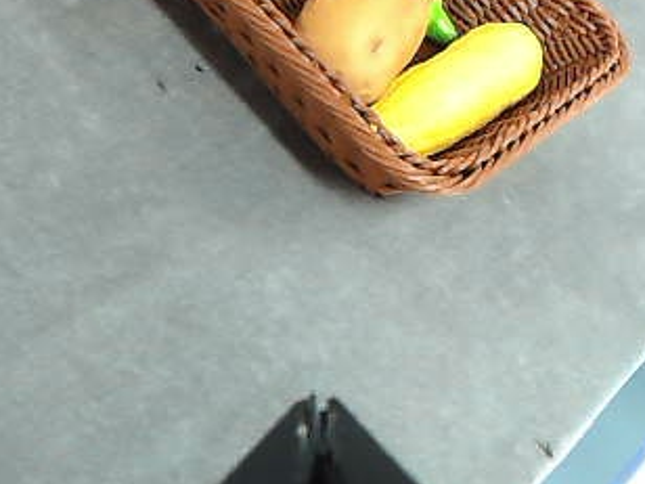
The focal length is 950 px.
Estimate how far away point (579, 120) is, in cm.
56.3
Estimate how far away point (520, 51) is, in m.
0.484
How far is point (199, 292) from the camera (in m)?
0.405
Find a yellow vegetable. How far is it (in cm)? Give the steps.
Location: (449, 95)
Edges: (442, 51), (486, 122)
Apparent size = √((486 - 442)² + (122 - 51)²) = 84 px
Real size ≈ 4.2 cm
Depth = focal length × real size / apparent size = 950 × 4.2 / 84 = 47.5 cm
